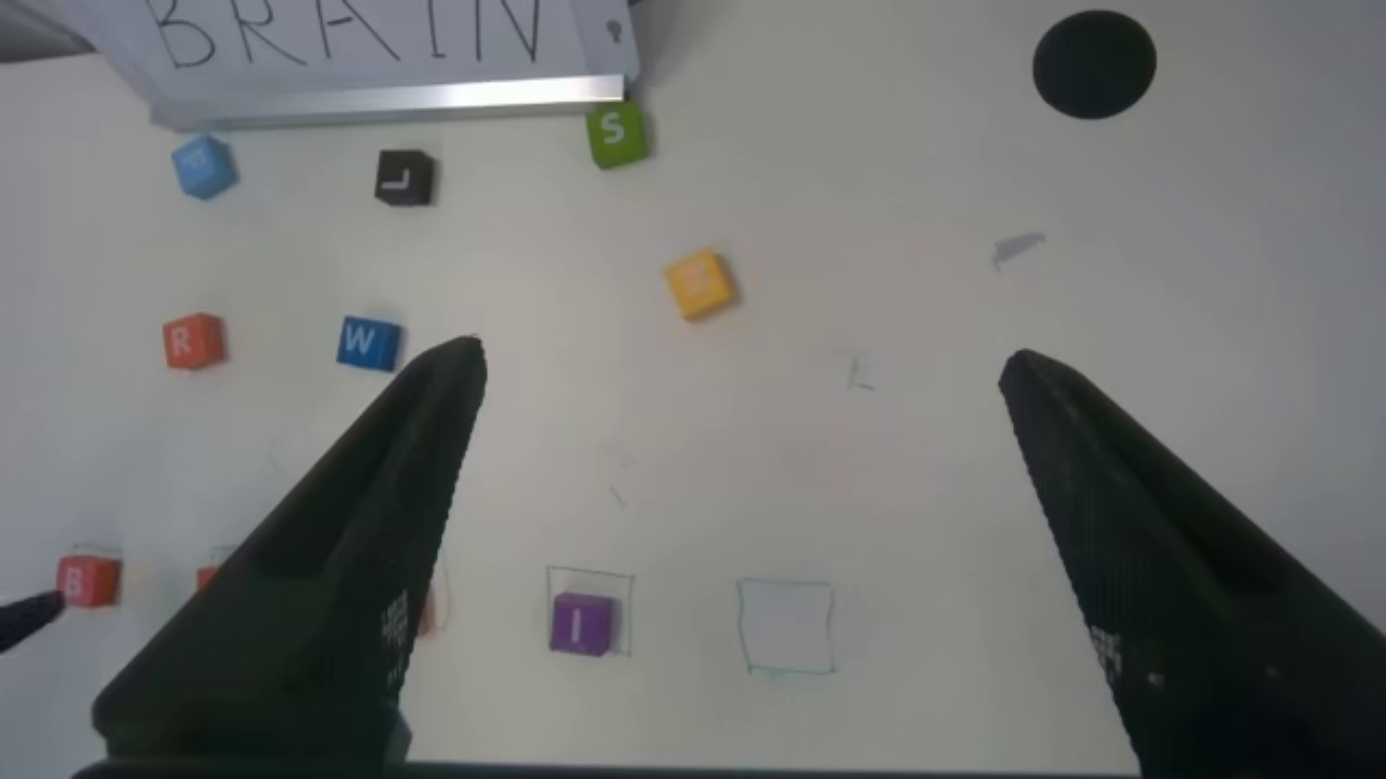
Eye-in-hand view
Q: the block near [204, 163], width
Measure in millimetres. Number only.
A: 36
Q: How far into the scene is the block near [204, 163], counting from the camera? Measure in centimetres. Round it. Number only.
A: 45
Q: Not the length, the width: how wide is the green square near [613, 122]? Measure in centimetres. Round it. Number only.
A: 3
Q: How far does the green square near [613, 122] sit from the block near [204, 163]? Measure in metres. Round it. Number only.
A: 0.28
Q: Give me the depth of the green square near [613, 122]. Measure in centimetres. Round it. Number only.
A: 40
